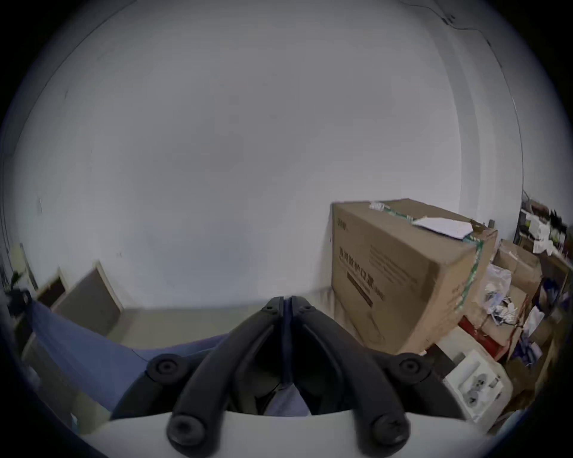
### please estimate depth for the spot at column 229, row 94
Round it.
22 inches

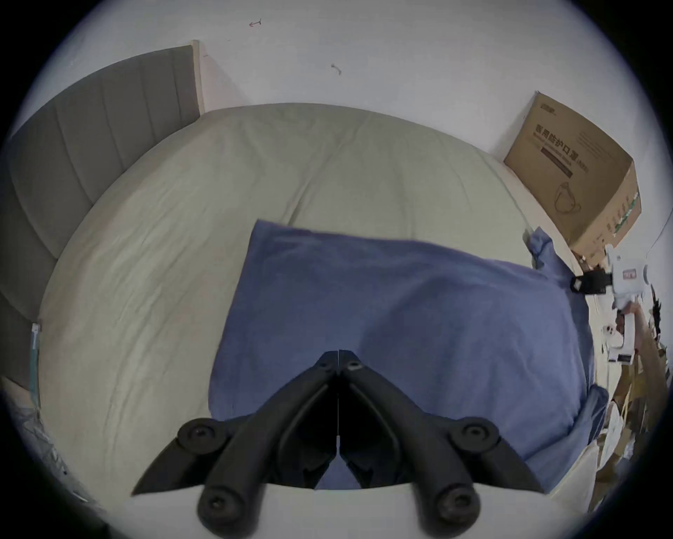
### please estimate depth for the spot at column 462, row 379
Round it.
6 inches

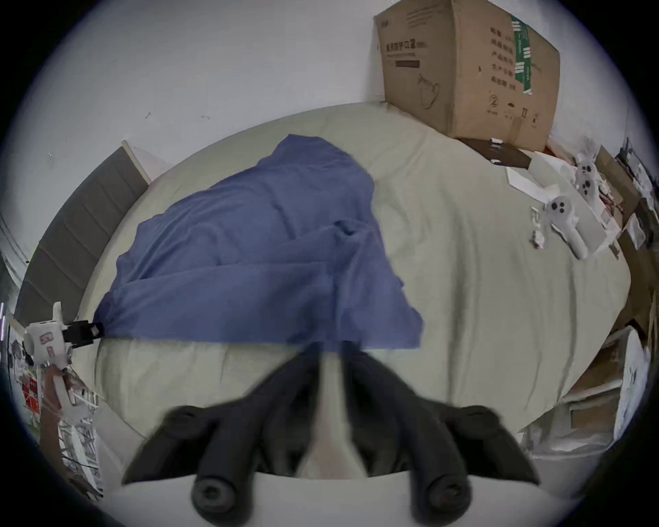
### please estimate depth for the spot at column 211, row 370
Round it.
7 inches

